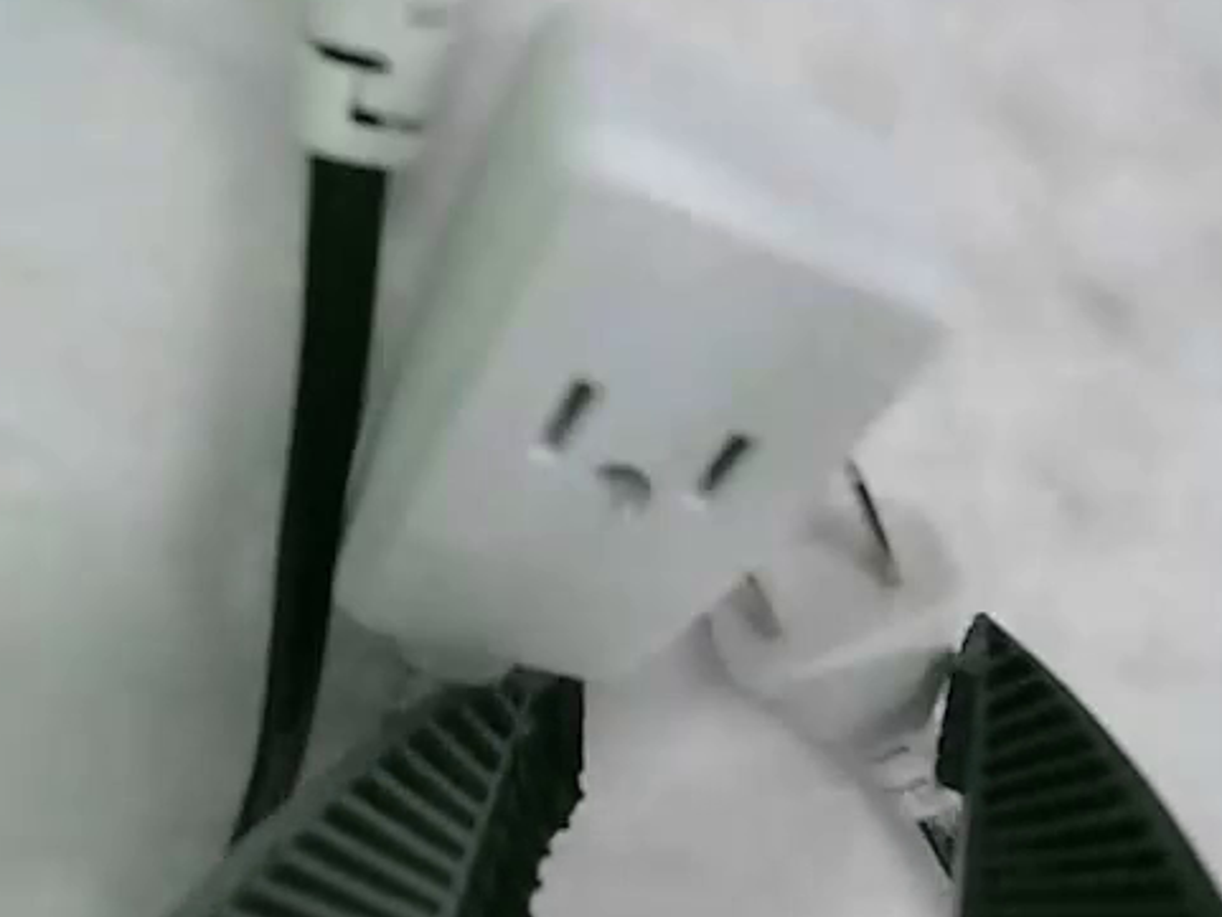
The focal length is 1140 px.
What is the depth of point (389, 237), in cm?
9.1
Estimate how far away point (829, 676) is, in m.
0.125
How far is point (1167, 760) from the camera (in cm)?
14.7
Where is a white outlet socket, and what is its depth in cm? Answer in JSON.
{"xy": [654, 240], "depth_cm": 7.6}
